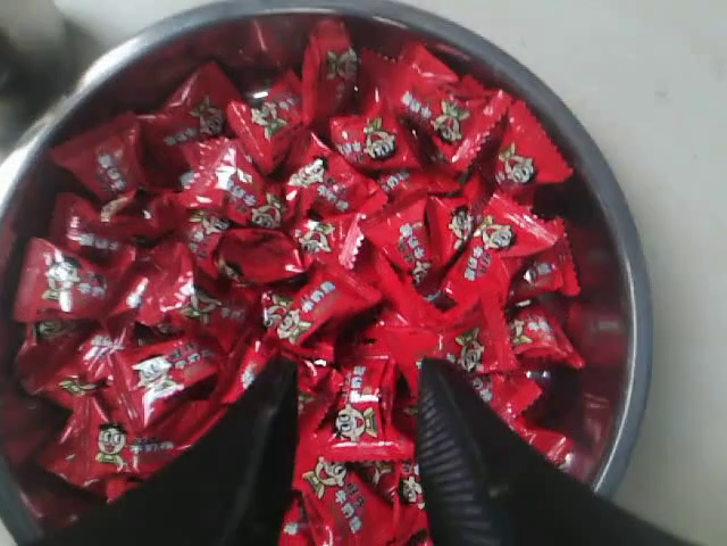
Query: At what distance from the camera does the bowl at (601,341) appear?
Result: 0.199m
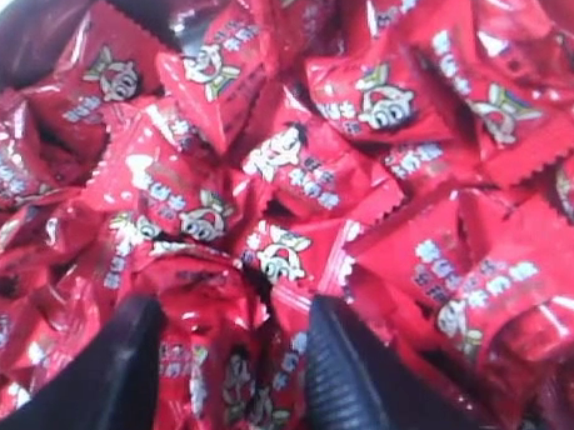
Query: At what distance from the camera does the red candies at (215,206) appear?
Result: 0.146m
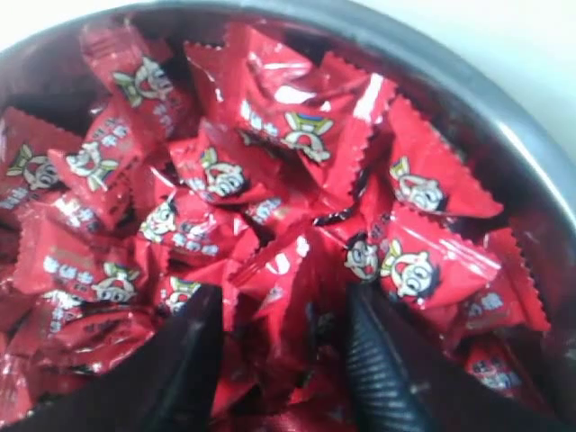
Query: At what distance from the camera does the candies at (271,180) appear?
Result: 0.118m
